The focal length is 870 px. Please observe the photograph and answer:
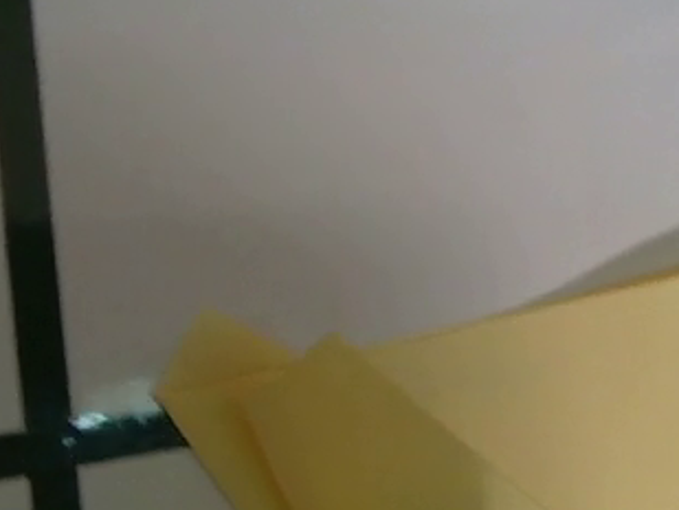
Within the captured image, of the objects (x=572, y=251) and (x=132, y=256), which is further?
(x=572, y=251)

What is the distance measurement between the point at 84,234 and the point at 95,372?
0.013 metres

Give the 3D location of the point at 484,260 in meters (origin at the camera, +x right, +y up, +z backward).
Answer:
(0.017, -0.001, -0.100)

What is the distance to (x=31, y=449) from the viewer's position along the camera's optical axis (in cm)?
8.0

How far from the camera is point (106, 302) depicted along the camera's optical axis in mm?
83

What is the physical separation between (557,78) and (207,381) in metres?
0.056

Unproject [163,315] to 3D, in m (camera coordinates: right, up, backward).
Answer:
(-0.016, -0.006, -0.085)

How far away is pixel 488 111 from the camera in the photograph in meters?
0.102

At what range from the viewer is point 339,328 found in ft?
0.302

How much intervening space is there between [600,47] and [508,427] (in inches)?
1.97

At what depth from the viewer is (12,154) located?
8.1 centimetres

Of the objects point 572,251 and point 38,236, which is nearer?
point 38,236

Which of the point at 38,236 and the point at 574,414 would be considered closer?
the point at 38,236

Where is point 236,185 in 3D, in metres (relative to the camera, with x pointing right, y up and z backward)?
(-0.010, 0.007, -0.089)

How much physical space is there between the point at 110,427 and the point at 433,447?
0.033 meters

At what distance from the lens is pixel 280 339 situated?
89mm

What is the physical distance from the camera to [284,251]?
9.0 centimetres

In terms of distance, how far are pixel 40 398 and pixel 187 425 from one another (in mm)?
13

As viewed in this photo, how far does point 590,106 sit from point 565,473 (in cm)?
4.6

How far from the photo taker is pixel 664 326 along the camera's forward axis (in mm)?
110

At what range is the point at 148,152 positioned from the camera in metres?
0.086
